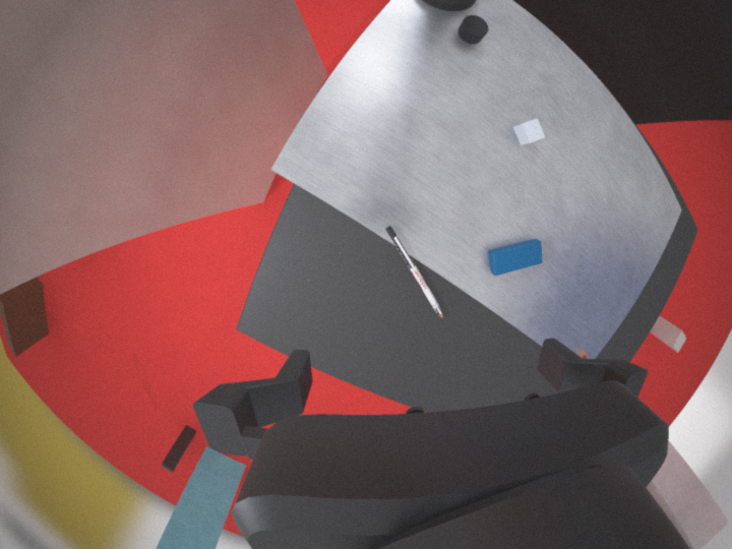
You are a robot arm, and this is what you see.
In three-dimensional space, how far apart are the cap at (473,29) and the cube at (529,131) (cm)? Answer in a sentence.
It comes to 13.9 cm.

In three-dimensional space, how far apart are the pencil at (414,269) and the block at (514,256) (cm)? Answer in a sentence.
It comes to 12.8 cm.

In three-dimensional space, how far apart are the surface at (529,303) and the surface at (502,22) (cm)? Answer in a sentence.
It comes to 39.0 cm.

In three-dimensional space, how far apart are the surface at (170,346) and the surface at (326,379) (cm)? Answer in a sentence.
It comes to 97.5 cm.

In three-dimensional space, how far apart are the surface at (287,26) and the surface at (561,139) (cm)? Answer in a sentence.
It comes to 65.9 cm.

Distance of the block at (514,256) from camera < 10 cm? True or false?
False.

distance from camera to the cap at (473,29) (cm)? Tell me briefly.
Somewhere near 23.1 cm.

